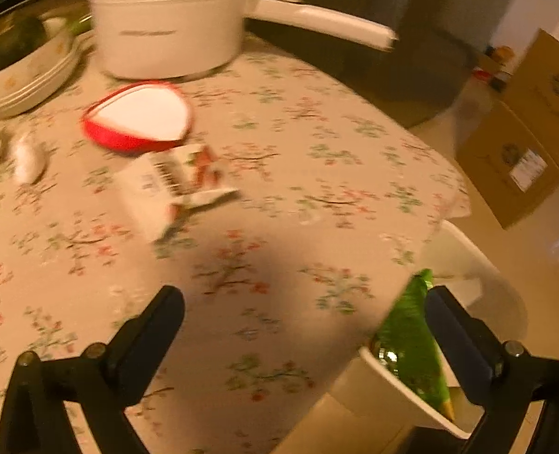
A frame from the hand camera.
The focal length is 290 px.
I'd like the distance from the camera to point (156, 433). In m, please.
Answer: 0.128 m
Looking at this photo, what's the depth of point (331, 15), in m?
Answer: 0.300 m
Calculate the distance from point (218, 42) to point (122, 19). In m, please.
Answer: 0.125 m
Estimate depth: point (122, 19). In m, please.
Answer: 0.212 m
Pick the nearer of point (392, 161) and point (333, 447).
Answer: point (392, 161)
Point (218, 42) nearer to the lens than point (417, 440)?
Answer: yes
How much is the distance from point (417, 440) to point (156, 433), in m?
Answer: 0.523 m
